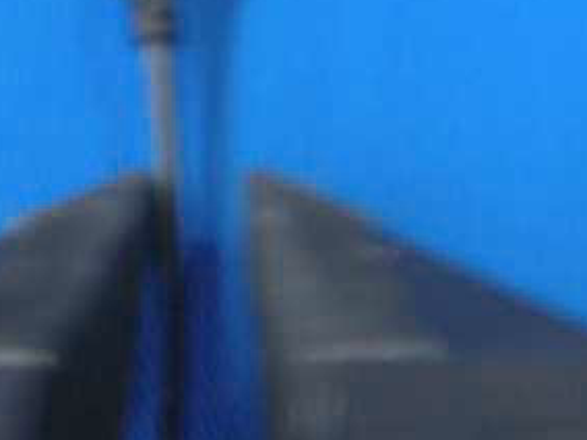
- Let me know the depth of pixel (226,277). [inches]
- 6.7 in
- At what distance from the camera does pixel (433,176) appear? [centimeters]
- 18.0 cm
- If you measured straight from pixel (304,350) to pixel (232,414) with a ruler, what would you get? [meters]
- 0.061 m
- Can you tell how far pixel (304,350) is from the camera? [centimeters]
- 10.6 cm
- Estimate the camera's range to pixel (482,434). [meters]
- 0.083 m
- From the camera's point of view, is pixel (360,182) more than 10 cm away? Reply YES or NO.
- YES
